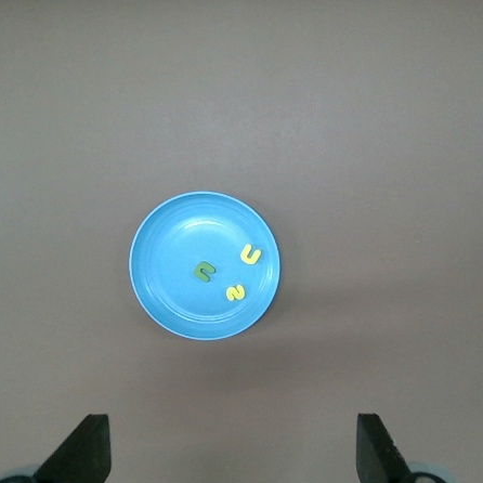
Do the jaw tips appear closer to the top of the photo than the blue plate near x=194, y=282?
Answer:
No.
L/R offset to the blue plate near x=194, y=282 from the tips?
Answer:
Probably 8.1 centimeters to the left.
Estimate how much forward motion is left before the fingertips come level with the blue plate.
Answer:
Estimated 41.0 centimeters.
